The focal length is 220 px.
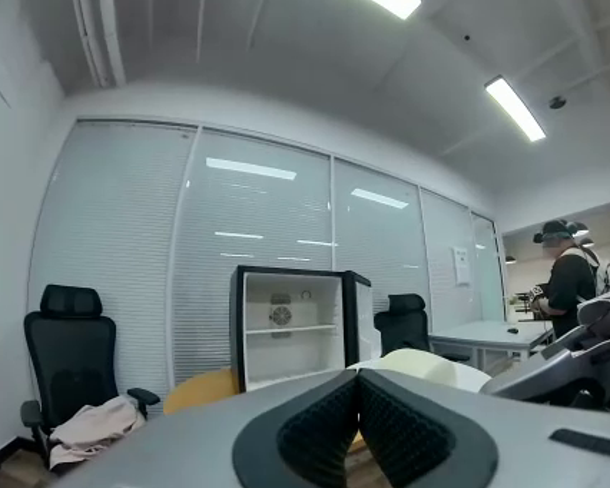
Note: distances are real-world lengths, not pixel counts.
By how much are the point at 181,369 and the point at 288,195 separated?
4.353 ft

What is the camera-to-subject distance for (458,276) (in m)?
2.08

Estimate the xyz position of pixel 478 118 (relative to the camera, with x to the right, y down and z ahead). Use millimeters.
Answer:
(2195, -1795, 2104)

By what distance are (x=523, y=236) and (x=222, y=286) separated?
4574 millimetres

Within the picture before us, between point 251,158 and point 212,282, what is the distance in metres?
0.93

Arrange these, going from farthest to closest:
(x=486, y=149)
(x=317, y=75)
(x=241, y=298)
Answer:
(x=486, y=149) > (x=317, y=75) > (x=241, y=298)

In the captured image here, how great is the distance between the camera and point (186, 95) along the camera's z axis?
1.56 metres

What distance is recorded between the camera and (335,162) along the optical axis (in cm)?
186.2

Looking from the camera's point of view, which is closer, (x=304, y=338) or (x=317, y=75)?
(x=304, y=338)

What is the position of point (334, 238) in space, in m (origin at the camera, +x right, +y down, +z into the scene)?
(0.221, -0.046, 1.644)

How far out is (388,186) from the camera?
2.02m

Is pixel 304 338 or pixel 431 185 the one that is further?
pixel 431 185

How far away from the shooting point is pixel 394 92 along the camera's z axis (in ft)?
7.46

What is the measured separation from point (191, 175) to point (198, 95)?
78.2 centimetres

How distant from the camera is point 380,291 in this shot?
5.406 feet

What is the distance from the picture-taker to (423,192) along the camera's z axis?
218.5 centimetres

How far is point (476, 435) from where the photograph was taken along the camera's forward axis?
0.111 feet
